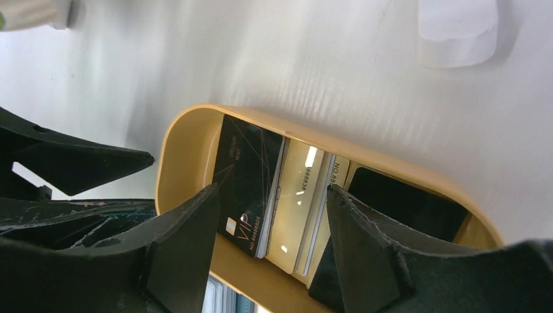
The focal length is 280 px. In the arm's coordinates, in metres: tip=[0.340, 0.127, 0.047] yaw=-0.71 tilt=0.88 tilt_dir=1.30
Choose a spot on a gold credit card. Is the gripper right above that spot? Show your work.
Gold credit card: pixel (300, 172)
Where the gripper would land: (290, 181)
Offset right in the image ≈ 0.007 m
Offset up in the image ≈ 0.006 m
Image right, in the arm's axes = (cos(yaw), sin(yaw)) = (cos(-0.71), sin(-0.71)) = (0.758, -0.652)
Image up, in the arm's axes = (-sin(yaw), cos(yaw)) = (0.652, 0.758)
Move = offset right × image right + offset up × image up = 0.007 × (0.758, -0.652) + 0.006 × (0.652, 0.758) = (0.009, 0.000) m
Target = tip + move = (0.340, 0.127) + (0.009, 0.000) = (0.349, 0.127) m
Distance to move = √(0.009² + 0.000²) = 0.009 m
Lined up (within 0.02 m)? 0.009 < 0.02, so yes
